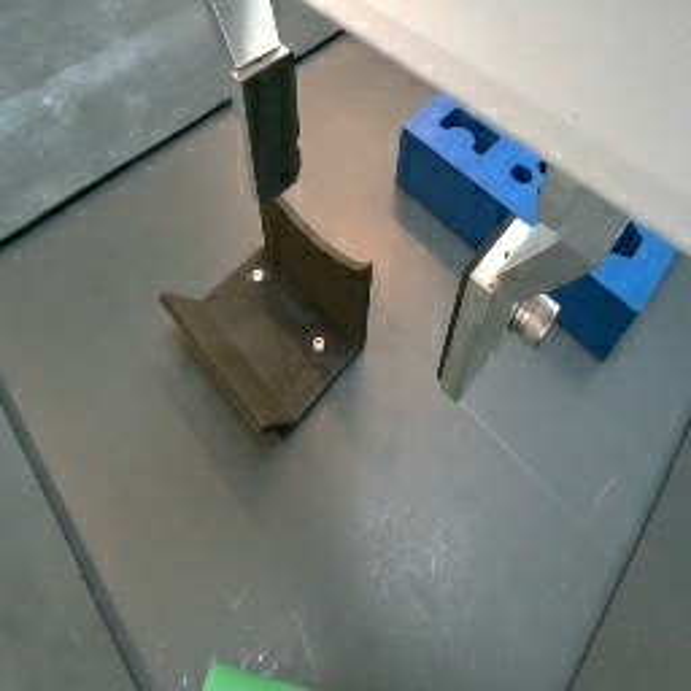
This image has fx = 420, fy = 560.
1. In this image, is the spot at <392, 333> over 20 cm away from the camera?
Yes
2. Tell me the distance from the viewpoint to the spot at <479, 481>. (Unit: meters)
0.297 m
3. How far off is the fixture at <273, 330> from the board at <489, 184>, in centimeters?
20.5 cm
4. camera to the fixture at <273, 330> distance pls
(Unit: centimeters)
34.3 cm
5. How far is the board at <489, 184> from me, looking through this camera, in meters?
0.357 m
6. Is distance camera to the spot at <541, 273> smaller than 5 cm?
No
